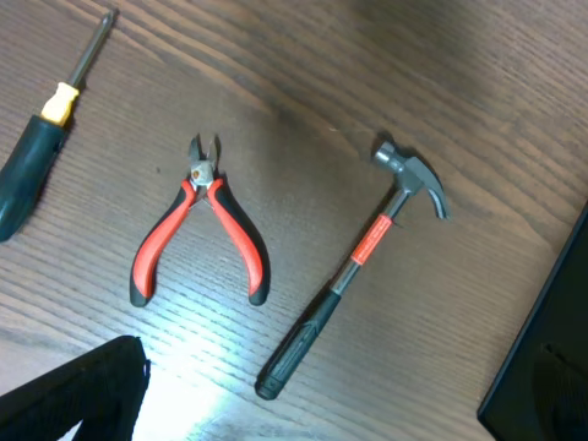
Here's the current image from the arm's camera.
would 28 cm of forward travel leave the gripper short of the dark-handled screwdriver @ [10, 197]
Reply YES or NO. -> NO
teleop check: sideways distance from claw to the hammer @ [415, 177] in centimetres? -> right by 5.0 cm
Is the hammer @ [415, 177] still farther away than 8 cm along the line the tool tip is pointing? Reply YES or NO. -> YES
